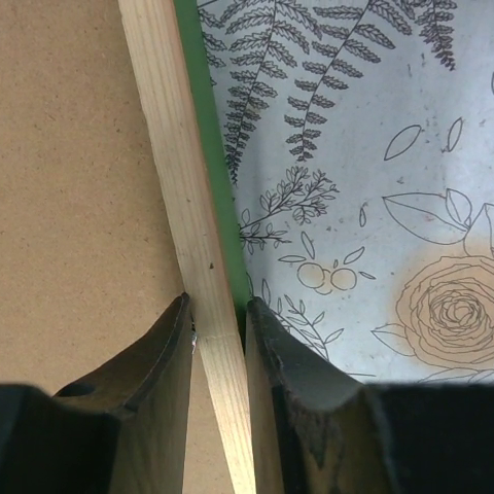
required lateral move for the floral cloth at (446, 198)	Right
lens-to-floral cloth at (446, 198) distance	12.7 cm
